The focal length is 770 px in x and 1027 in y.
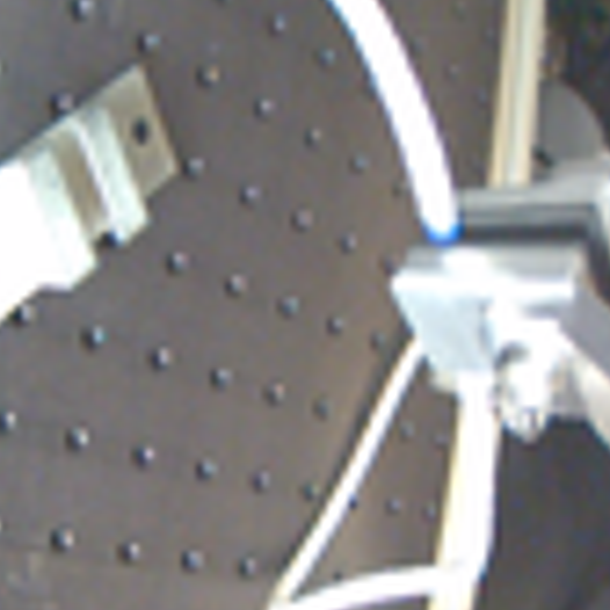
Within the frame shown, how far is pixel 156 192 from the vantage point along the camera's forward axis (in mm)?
248

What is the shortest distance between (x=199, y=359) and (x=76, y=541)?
62 millimetres

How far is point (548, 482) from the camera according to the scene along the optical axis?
447mm

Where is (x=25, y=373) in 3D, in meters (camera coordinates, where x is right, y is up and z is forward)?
(-0.084, -0.016, 0.221)

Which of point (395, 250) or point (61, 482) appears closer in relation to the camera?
point (61, 482)

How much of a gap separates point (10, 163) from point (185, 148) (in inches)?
2.76

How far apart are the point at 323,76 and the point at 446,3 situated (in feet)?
0.275

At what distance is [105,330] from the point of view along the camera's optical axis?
23.8 cm

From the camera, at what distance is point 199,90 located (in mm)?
257

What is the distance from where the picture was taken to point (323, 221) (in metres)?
0.295

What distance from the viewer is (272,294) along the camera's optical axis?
0.281m

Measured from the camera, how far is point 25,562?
22.3 centimetres

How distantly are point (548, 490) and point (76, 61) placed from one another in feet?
1.115

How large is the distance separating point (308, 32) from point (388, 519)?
156 mm

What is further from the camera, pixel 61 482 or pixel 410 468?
pixel 410 468

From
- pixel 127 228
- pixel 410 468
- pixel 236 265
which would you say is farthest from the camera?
pixel 410 468

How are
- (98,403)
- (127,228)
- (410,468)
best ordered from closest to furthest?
(127,228), (98,403), (410,468)

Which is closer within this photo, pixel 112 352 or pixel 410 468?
pixel 112 352

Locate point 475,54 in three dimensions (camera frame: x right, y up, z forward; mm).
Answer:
(81, 89, 354)

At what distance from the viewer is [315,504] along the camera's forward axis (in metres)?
0.300

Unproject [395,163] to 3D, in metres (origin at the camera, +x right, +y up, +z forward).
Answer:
(0.038, 0.044, 0.321)

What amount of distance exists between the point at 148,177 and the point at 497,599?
0.282 metres

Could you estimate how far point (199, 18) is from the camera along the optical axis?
25.5 centimetres
